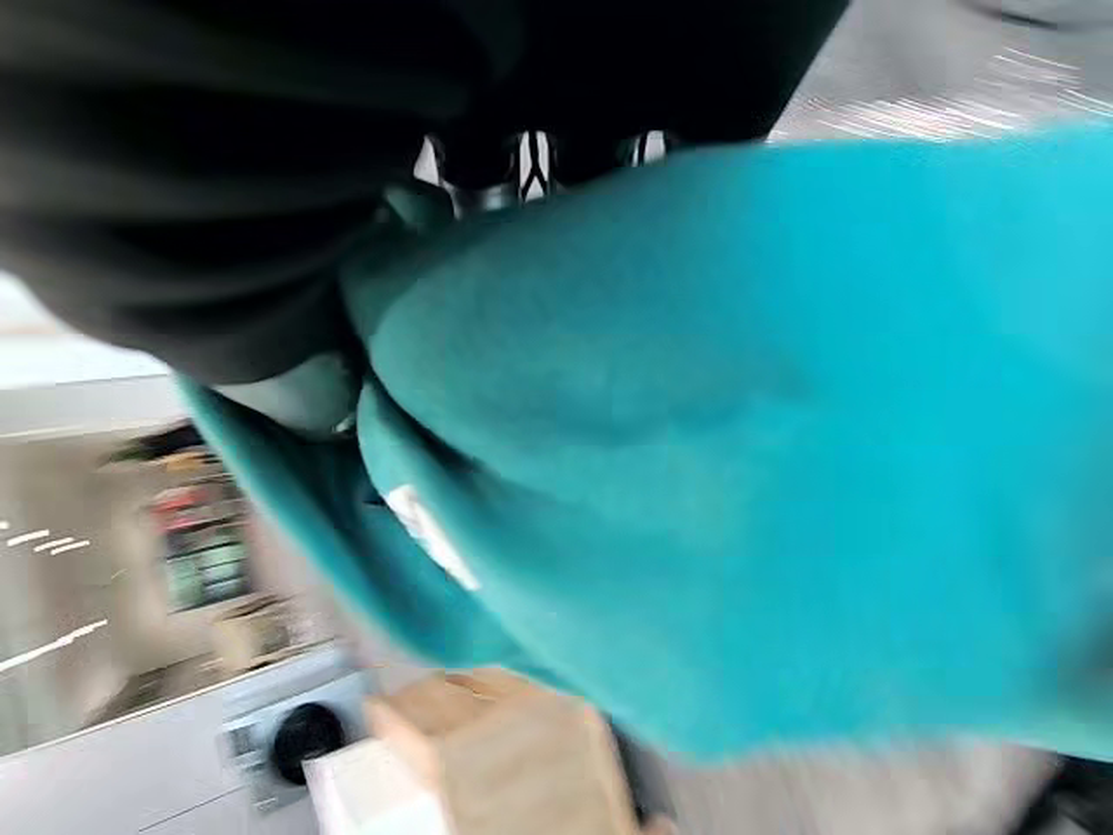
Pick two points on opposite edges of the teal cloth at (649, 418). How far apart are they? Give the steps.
Real size ≈ 9.4 cm
Edge pixels: (649, 167), (649, 740)
Size in pixels = 740 - 167 = 573 px
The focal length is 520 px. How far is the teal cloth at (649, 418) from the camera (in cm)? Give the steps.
Depth = focal length · real size / size in pixels = 520 · 9.4 / 573 = 8.5 cm
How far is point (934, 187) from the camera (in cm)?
7.4
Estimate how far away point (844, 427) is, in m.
0.079
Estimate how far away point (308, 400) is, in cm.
7.7
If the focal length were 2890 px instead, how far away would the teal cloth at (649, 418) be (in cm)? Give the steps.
Depth = focal length · real size / size in pixels = 2890 · 9.4 / 573 = 47.4 cm
